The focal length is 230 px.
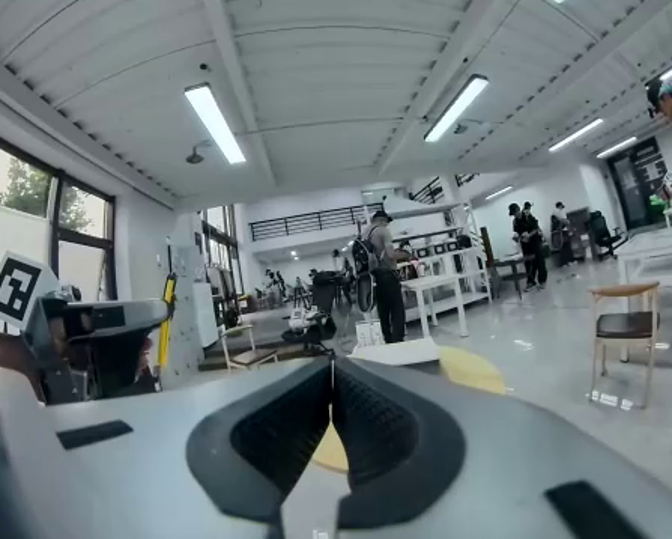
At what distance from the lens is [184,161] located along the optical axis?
2.621m

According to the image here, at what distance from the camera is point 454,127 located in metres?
2.836

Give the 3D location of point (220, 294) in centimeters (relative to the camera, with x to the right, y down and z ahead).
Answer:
(-238.0, 54.0, 437.0)

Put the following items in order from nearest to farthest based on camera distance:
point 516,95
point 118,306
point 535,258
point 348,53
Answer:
point 118,306, point 348,53, point 516,95, point 535,258

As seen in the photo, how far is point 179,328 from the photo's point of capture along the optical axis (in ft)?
8.876

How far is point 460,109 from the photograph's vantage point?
1.974 meters

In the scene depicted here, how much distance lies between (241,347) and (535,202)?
6.345 metres

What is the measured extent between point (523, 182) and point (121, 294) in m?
7.553

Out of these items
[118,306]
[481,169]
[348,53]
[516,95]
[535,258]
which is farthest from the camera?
[481,169]

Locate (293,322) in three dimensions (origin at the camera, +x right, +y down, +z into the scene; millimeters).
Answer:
(-474, 610, 2529)

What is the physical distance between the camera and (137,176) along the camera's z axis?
8.010 ft

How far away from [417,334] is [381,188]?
315.7 centimetres

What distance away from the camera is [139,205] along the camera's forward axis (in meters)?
2.613

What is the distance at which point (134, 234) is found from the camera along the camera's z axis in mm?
2482

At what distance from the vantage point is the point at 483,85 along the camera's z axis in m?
1.590

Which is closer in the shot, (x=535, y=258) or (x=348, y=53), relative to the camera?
(x=348, y=53)

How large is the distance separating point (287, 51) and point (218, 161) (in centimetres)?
198.7

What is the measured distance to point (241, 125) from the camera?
7.282 feet

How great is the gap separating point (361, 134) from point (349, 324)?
10.475 feet

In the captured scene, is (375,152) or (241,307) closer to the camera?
(375,152)

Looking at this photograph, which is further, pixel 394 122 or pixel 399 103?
pixel 394 122

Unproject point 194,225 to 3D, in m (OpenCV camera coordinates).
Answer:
(-2.929, -0.885, 4.166)

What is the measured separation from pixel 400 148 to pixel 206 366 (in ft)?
14.392
